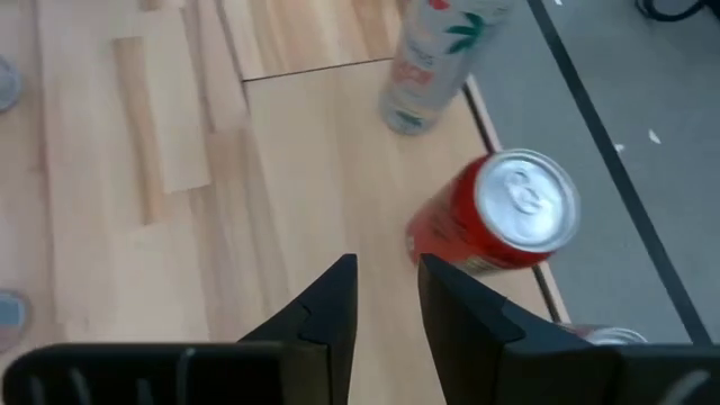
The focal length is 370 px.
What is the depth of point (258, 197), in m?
0.342
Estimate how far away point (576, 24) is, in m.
1.609
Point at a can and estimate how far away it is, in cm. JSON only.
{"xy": [498, 219], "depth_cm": 17.9}
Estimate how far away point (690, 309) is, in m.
1.295
